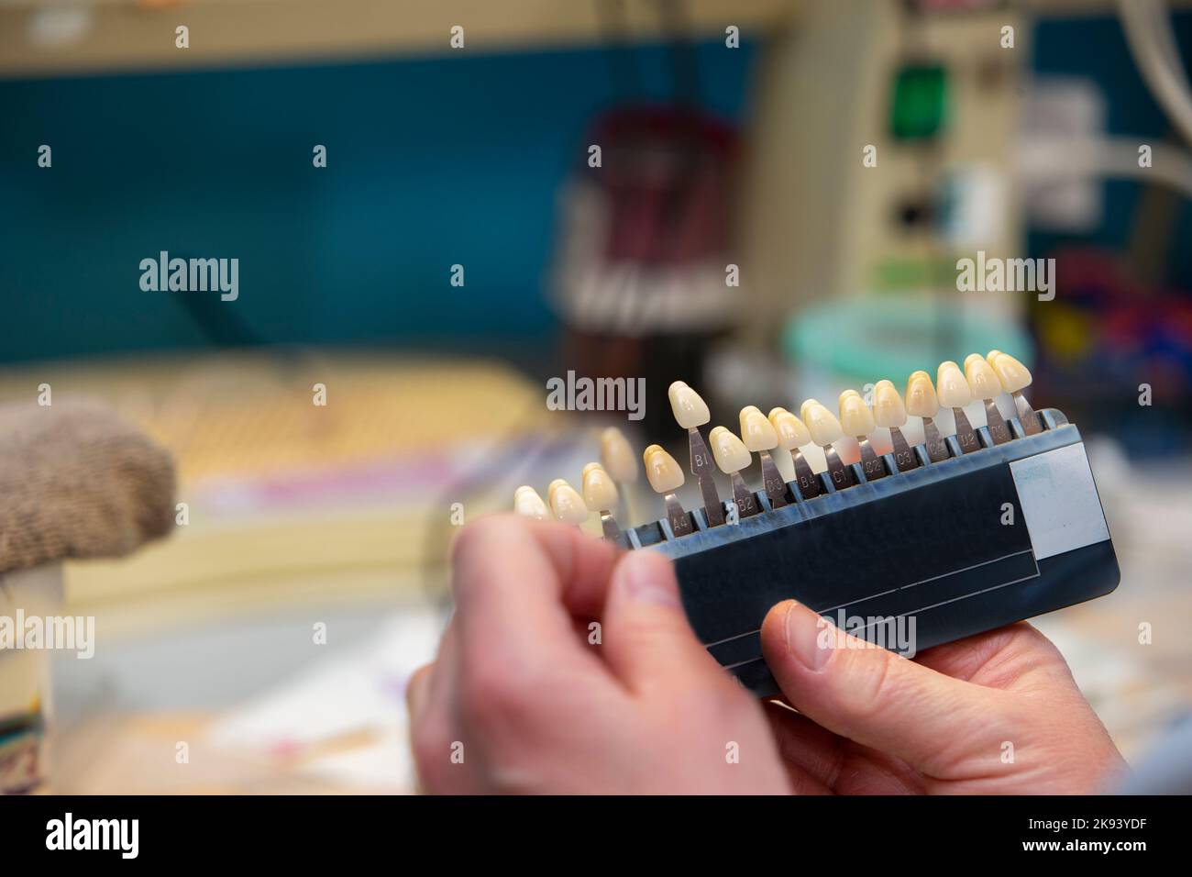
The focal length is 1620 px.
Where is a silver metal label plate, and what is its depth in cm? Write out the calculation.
Location: (1060, 500)
Opposite edges: (1045, 452), (1073, 550)
Size in pixels = sqrt((1073 - 1045)^2 + (550 - 452)^2) = 102 px
Actual size ≈ 2.6 cm
Depth = focal length * actual size / size in pixels = 1620 * 2.6 / 102 = 41.3 cm
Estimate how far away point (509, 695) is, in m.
0.333
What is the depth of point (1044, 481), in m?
0.421
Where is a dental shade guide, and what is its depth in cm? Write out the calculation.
Location: (901, 523)
Opposite edges: (520, 508), (1097, 504)
Size in pixels = sqrt((1097 - 520)^2 + (508 - 504)^2) = 577 px
Actual size ≈ 14.9 cm
Depth = focal length * actual size / size in pixels = 1620 * 14.9 / 577 = 41.8 cm
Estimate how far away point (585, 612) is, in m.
0.386
